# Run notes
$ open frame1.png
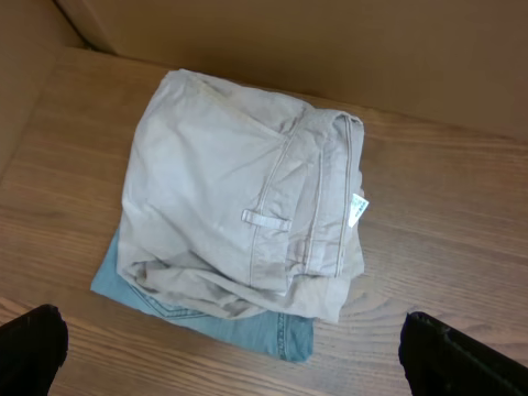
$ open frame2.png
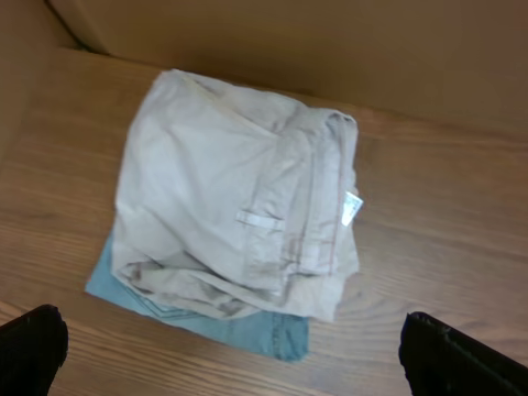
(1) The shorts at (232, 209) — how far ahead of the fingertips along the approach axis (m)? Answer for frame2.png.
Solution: 0.283 metres
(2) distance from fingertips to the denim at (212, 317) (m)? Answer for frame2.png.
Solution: 0.311 metres
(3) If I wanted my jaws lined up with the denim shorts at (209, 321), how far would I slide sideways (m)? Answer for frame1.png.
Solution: left 0.027 metres
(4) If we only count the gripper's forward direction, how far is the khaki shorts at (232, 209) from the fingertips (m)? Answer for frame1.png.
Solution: 0.283 metres
